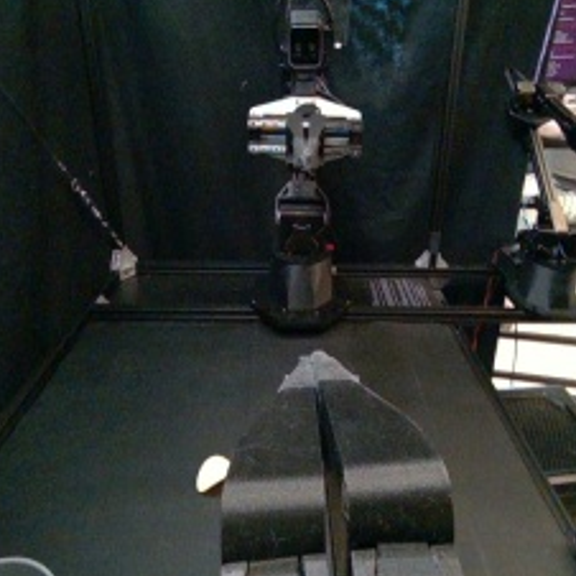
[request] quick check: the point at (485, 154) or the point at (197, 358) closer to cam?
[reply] Of the point at (485, 154) and the point at (197, 358), the lower depth value goes to the point at (197, 358).
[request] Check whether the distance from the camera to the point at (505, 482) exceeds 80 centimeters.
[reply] no
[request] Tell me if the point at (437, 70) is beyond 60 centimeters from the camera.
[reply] yes
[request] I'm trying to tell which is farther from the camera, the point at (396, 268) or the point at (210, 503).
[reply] Of the two, the point at (396, 268) and the point at (210, 503), the farther is the point at (396, 268).
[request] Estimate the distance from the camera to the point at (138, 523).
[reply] In camera coordinates, the point at (138, 523) has a depth of 46 centimeters.
